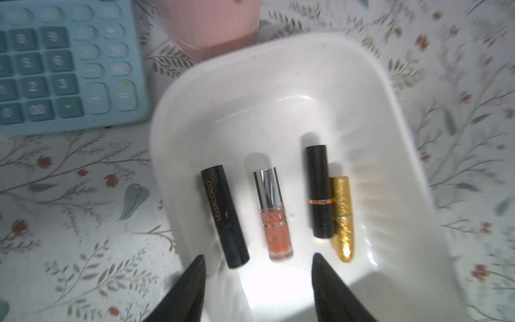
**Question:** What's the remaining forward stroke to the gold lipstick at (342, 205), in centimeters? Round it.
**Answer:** 6 cm

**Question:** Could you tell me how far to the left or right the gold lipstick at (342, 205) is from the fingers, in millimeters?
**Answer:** right: 75 mm

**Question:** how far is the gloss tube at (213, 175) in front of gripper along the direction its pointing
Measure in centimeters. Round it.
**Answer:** 6 cm

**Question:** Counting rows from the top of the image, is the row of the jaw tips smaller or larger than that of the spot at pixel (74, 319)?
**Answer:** smaller

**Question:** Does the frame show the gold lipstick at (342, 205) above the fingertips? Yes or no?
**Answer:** yes

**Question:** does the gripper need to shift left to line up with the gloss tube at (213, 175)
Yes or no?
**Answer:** yes

